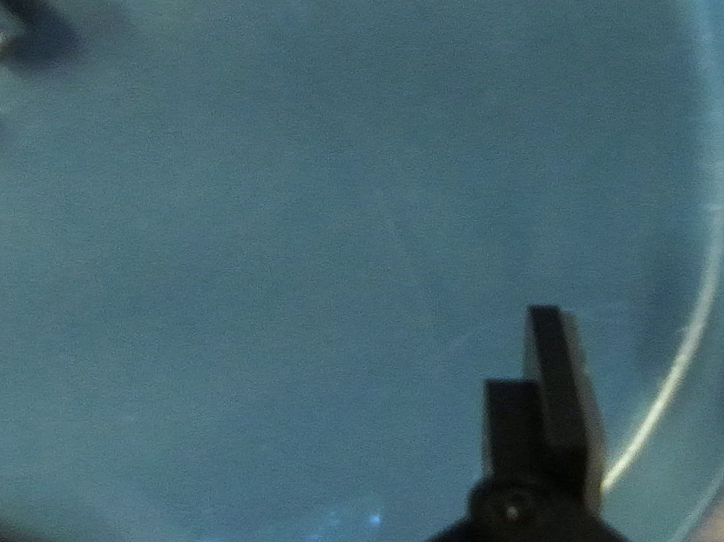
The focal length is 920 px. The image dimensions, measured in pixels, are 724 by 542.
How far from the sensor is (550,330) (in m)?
0.134

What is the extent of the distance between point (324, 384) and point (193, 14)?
0.270 ft

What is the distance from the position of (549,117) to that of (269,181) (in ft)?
0.185

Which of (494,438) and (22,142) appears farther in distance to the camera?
(22,142)

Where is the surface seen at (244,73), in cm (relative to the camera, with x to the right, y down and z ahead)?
(-2.2, -3.8, 17.7)

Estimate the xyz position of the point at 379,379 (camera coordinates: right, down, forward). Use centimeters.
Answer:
(0.4, 2.4, 20.2)

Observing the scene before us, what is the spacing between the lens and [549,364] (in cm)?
12.5

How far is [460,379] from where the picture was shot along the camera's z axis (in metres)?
0.200

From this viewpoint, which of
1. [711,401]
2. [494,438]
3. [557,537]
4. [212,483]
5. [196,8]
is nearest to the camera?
[557,537]

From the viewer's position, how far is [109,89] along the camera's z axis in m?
0.181

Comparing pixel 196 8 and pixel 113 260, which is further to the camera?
pixel 113 260

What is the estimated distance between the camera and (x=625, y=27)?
0.544ft

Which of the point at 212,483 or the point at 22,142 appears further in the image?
the point at 212,483

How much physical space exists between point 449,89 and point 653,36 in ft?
0.127

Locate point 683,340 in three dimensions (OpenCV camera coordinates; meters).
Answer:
(0.068, 0.015, 0.190)

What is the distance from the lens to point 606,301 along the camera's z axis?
0.619 feet

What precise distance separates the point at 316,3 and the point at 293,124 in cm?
2.3

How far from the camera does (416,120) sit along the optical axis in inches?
6.99

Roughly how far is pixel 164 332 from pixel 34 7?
0.230ft

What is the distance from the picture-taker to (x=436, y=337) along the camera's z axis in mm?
197

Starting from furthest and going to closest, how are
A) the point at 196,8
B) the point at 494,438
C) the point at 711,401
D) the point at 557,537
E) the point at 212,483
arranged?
the point at 212,483 > the point at 711,401 > the point at 196,8 > the point at 494,438 > the point at 557,537

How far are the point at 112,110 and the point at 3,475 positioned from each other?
0.095 m

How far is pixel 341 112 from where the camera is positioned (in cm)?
17.8
